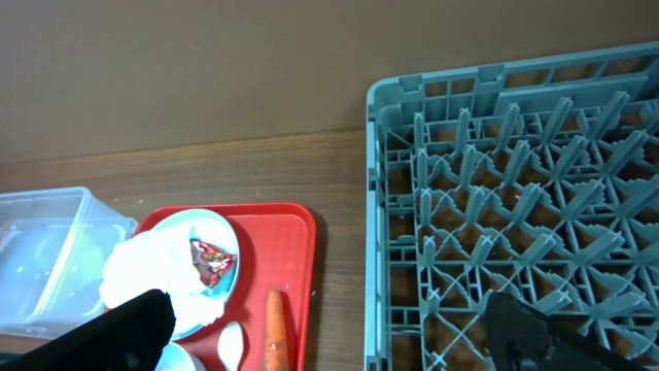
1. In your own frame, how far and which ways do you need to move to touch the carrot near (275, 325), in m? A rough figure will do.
0.06 m left / 0.24 m down / 0.22 m forward
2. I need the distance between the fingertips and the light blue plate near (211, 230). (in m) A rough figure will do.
0.44 m
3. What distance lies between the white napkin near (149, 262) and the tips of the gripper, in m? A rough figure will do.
0.43 m
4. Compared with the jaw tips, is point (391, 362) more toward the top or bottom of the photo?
bottom
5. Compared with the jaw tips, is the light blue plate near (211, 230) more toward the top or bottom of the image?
top
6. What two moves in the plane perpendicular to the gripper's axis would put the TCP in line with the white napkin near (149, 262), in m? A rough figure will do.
0.24 m left / 0.21 m down
